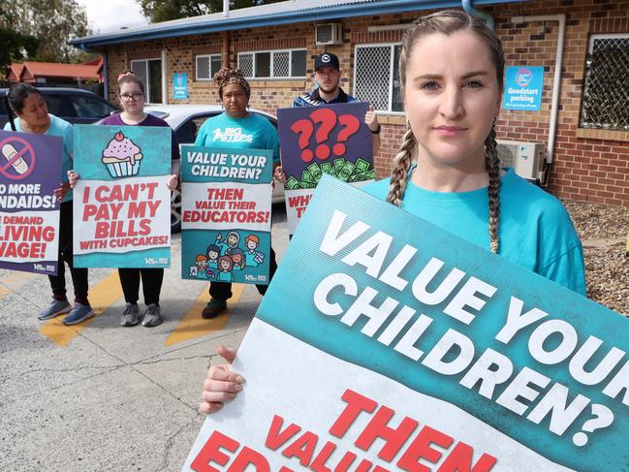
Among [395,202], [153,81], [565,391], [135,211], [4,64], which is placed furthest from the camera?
[4,64]

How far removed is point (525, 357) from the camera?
46.6 inches

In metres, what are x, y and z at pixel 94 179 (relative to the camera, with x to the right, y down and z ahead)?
(-1.66, -0.42, 4.39)

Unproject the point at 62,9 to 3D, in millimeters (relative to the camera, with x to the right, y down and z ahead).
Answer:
(-22974, -20676, 53000)

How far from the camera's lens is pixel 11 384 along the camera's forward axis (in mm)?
3666

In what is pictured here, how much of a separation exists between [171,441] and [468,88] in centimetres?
254

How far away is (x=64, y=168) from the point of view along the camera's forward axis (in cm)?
452

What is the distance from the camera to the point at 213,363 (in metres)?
3.99

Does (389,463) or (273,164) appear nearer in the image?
(389,463)

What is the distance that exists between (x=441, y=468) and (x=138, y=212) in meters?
3.70

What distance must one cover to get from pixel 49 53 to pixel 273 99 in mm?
49156

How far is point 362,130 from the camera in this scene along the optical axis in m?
4.48

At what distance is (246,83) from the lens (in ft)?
15.0

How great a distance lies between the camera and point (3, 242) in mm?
4430

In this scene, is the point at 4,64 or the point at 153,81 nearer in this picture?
the point at 153,81

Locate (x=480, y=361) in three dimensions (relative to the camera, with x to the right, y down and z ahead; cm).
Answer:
(34, 26, 121)

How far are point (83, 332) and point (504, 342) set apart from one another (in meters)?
4.02

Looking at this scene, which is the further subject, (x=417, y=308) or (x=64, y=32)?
(x=64, y=32)

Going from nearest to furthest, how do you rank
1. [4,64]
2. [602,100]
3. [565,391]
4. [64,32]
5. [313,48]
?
[565,391]
[602,100]
[313,48]
[4,64]
[64,32]

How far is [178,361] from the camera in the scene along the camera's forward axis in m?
4.02

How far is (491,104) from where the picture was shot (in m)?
1.26

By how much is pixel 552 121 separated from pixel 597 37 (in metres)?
1.29

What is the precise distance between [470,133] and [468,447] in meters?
0.67
